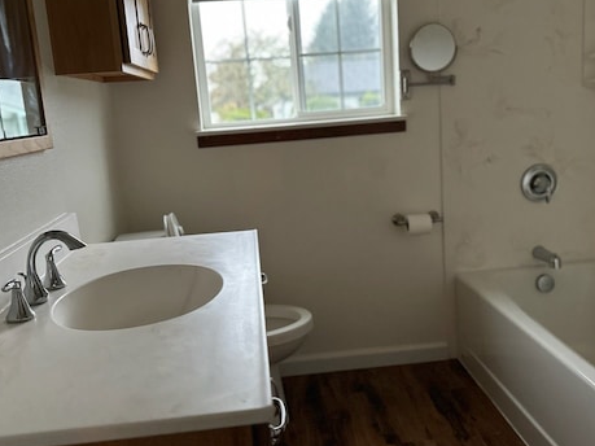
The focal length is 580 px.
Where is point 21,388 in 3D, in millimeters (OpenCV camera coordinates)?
(-410, 245, 873)

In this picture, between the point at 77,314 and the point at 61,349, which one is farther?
the point at 77,314

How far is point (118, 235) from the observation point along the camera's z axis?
7.72 ft

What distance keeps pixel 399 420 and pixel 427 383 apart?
0.33 metres

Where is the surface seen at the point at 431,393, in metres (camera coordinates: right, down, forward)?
(0.56, 0.72, 2.45)

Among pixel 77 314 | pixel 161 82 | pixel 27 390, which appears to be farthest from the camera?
pixel 161 82

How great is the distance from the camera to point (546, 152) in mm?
2579

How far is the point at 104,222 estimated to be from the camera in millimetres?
2148

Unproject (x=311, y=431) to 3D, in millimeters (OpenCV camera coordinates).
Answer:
(55, 797, 2237)

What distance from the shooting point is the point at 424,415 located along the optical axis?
2.29 m

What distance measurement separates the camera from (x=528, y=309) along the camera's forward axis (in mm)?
2611

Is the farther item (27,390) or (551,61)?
(551,61)

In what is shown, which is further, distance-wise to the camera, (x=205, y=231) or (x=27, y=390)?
(x=205, y=231)

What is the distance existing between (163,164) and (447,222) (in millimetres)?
1278

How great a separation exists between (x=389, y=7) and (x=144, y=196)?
134 centimetres

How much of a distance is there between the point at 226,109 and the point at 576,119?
5.13 ft

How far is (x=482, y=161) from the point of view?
2.57 meters

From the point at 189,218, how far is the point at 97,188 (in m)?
0.50

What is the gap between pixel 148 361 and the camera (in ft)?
3.02

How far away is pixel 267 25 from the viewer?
8.27 ft

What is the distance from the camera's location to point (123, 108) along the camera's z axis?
242cm

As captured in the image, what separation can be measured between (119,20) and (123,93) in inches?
30.4

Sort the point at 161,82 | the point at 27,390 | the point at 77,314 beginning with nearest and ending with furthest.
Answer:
the point at 27,390 < the point at 77,314 < the point at 161,82
